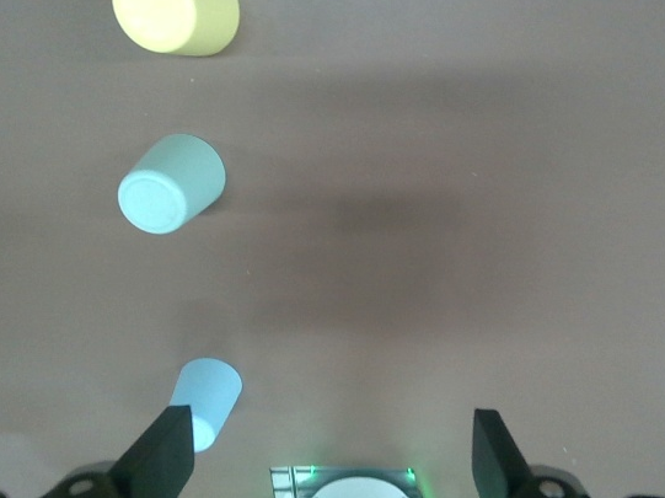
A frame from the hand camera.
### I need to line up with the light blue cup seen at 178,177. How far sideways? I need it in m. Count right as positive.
-0.144

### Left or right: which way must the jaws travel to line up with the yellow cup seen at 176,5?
left

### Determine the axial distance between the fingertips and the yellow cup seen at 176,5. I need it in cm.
18.3

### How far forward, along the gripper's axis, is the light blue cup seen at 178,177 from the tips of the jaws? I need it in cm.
24.0

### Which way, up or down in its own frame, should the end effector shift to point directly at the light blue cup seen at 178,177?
up

